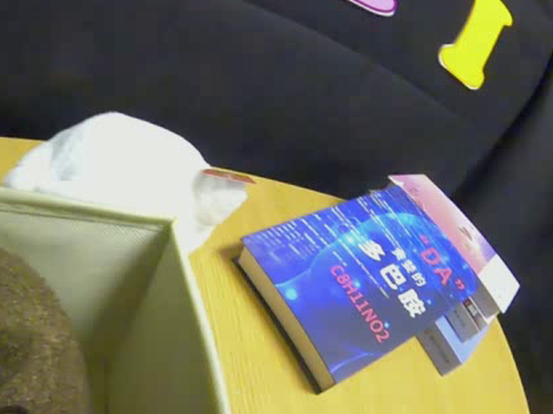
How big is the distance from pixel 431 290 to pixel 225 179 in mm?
278

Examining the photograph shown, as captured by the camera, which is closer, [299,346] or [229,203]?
[229,203]

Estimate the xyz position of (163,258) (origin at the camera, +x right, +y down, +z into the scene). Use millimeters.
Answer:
(-54, 28, 201)

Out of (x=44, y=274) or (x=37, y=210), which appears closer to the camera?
(x=37, y=210)

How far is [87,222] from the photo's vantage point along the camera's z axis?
0.18 metres

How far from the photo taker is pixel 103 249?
19.2 cm

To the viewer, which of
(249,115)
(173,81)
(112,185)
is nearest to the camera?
(112,185)

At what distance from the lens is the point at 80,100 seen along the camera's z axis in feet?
1.68

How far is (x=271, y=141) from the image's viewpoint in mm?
692

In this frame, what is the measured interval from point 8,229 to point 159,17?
0.42m

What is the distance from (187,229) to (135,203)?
0.174ft

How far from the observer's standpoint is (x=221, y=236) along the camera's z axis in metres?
0.47

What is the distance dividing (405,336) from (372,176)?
0.50 meters

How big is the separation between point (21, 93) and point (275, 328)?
0.43 metres

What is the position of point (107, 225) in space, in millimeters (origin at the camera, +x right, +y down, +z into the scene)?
(-75, 9, 185)

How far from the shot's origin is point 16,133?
1.638 ft

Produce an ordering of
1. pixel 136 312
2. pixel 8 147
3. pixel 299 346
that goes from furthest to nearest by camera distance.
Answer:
pixel 8 147
pixel 299 346
pixel 136 312

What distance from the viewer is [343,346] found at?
1.215 ft

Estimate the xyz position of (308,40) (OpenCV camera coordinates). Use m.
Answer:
(0.075, -0.271, 0.593)

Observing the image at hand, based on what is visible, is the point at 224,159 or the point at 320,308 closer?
the point at 320,308

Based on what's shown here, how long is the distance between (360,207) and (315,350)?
22.3 cm

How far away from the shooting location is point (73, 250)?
0.616ft

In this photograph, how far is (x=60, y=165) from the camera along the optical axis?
0.931 ft
